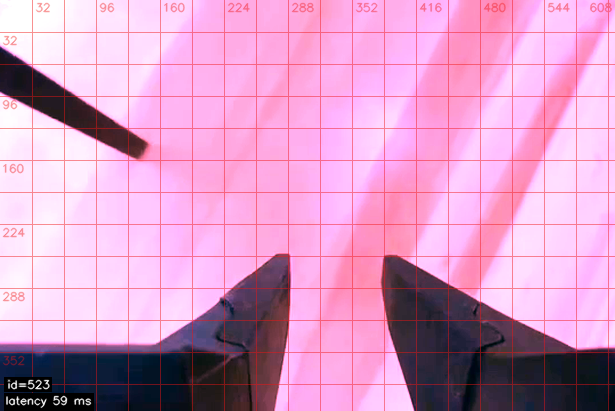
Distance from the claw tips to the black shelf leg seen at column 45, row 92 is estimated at 106 mm.
